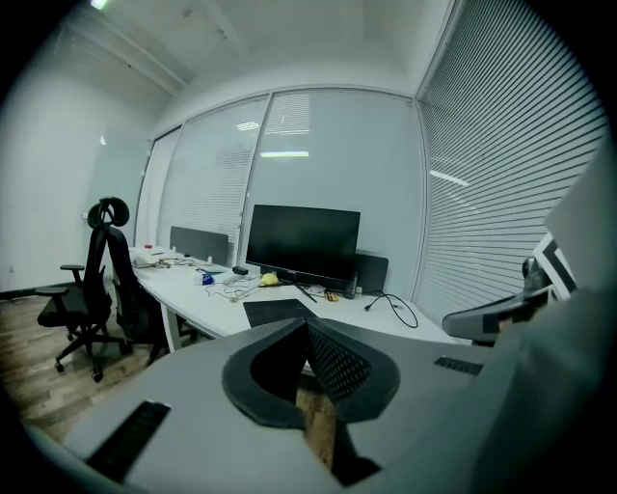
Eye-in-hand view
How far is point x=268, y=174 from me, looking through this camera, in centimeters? 97
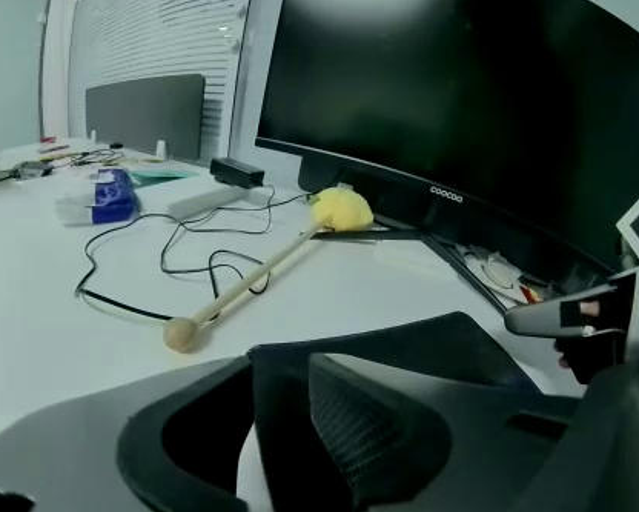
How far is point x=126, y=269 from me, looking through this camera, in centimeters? 18
